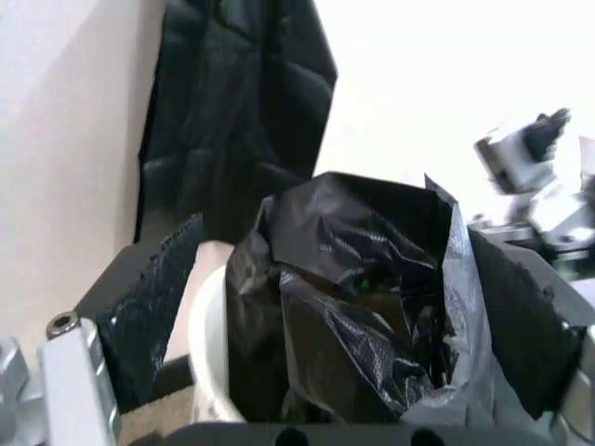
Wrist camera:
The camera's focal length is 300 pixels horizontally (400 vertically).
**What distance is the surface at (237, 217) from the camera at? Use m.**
~0.481 metres.

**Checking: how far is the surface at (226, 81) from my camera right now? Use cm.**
~38.5 centimetres.

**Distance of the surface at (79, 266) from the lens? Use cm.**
~35.6 centimetres.

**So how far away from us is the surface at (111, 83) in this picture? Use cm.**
~32.3 centimetres.

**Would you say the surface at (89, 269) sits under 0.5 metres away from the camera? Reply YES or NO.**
YES.

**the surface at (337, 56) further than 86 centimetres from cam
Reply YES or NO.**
NO.

